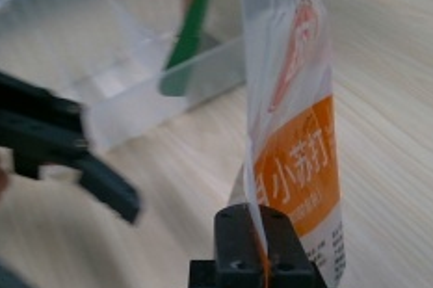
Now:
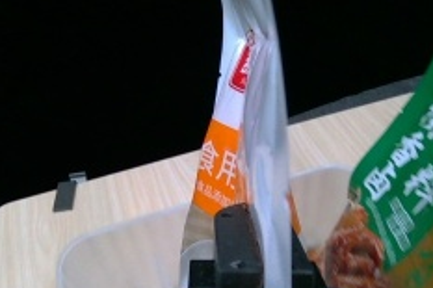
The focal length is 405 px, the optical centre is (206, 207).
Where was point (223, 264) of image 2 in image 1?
on the gripper
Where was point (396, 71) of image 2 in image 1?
out of view
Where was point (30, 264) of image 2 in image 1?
out of view
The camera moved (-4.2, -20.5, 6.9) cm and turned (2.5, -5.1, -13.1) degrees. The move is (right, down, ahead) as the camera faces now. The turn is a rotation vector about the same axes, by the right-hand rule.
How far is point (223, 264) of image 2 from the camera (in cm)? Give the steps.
In image 1: it moves with the camera, so can't triangulate
Depth by eye ≈ 8.0 cm
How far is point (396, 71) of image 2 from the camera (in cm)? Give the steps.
In image 1: out of view, so can't triangulate
Depth by eye ≈ 112.3 cm
